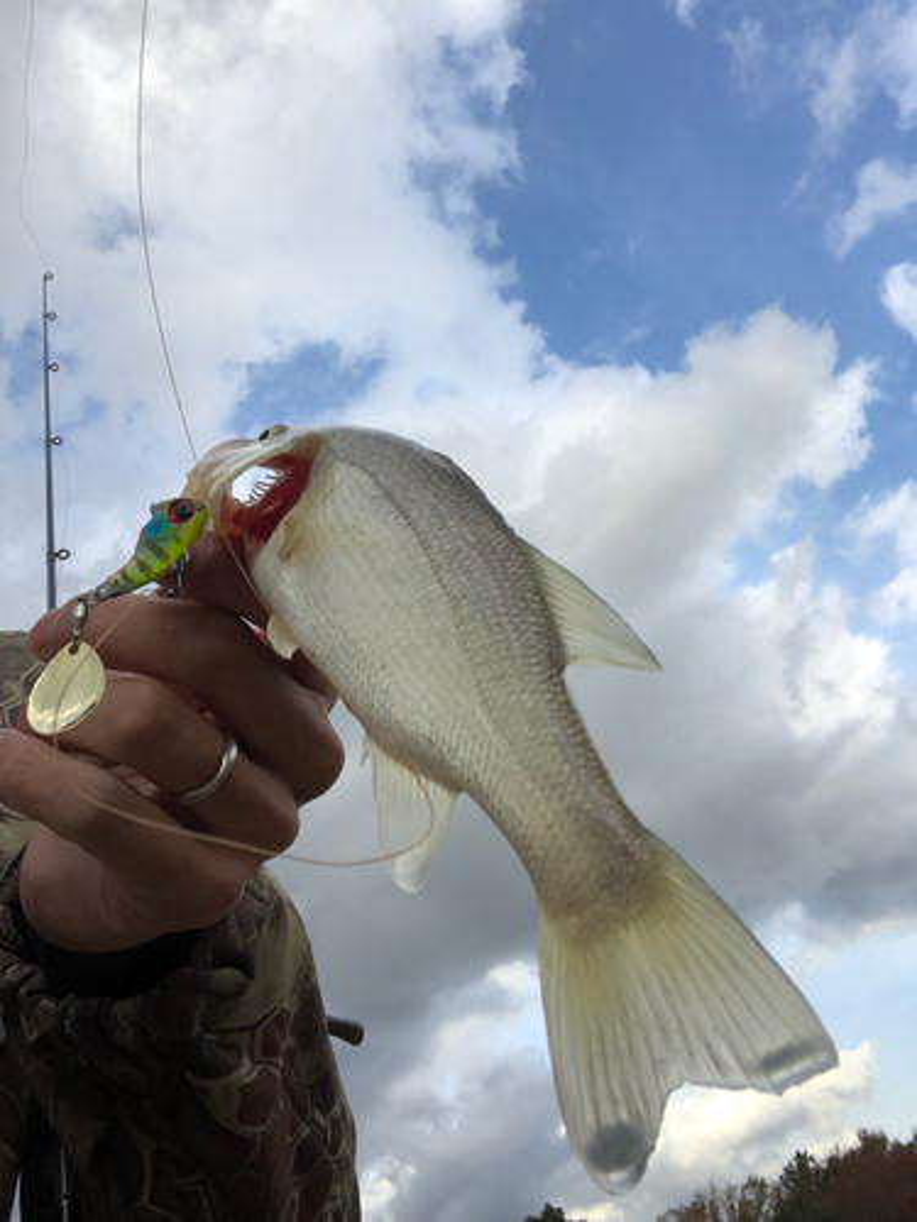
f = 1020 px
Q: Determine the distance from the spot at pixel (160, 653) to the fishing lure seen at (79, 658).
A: 29 mm.
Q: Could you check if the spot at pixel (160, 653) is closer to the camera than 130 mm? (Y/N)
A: N.
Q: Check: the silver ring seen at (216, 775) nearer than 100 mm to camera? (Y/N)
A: N.
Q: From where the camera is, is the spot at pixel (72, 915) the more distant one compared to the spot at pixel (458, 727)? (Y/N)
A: Y.
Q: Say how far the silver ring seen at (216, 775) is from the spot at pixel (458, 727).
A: 84 mm.
